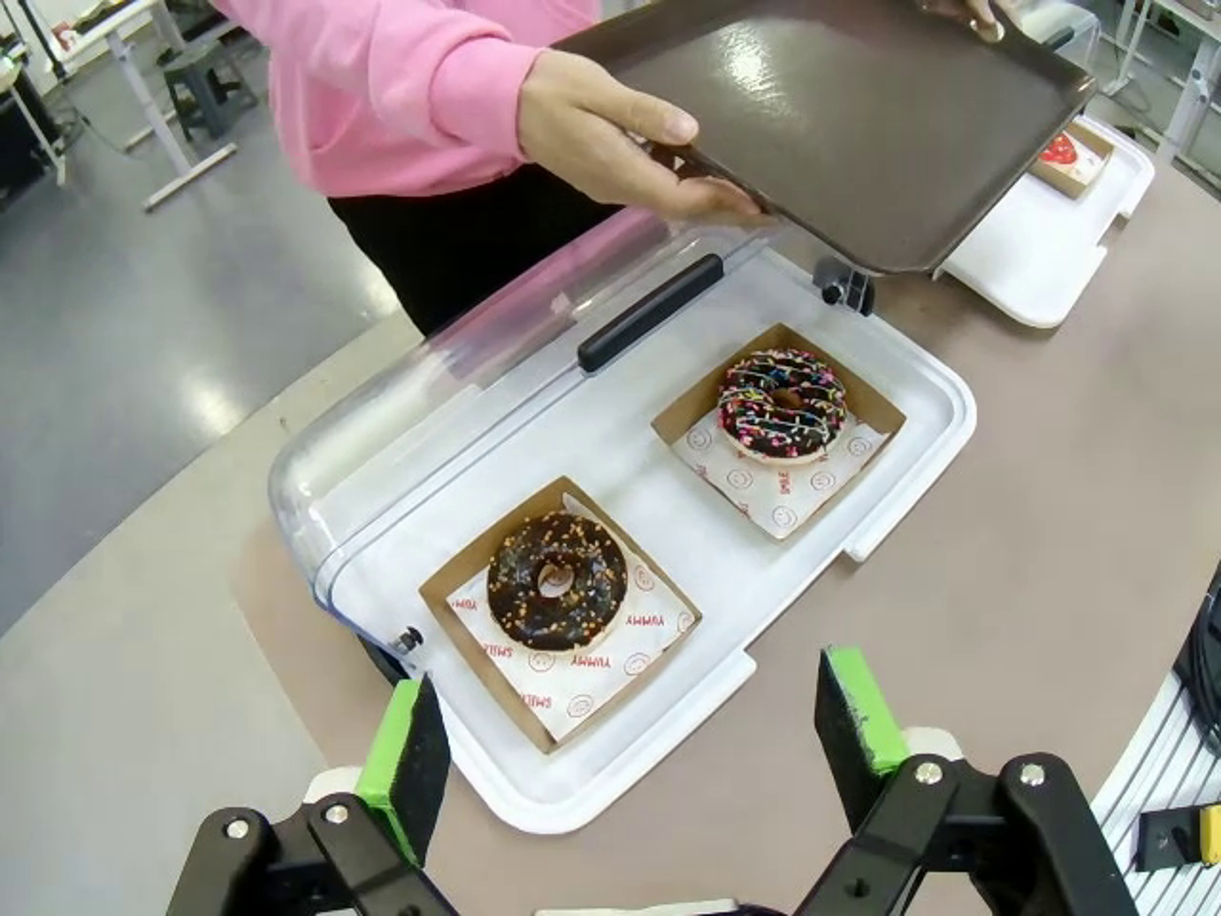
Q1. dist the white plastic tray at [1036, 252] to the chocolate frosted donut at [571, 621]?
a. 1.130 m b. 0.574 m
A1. b. 0.574 m

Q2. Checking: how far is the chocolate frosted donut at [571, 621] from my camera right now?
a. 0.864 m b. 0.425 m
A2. b. 0.425 m

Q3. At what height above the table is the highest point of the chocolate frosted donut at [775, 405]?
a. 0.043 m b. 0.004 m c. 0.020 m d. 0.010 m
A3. a. 0.043 m

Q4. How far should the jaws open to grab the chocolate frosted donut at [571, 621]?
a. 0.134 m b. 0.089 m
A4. b. 0.089 m

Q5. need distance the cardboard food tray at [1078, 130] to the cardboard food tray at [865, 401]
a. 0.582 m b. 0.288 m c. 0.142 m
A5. a. 0.582 m

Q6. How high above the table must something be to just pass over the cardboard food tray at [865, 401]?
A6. 0.026 m

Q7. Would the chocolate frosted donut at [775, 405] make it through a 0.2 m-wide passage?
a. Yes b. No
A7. a. Yes

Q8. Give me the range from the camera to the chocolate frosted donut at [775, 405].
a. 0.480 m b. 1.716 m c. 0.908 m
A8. a. 0.480 m

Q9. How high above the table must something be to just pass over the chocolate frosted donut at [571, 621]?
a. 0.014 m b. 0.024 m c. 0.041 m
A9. c. 0.041 m

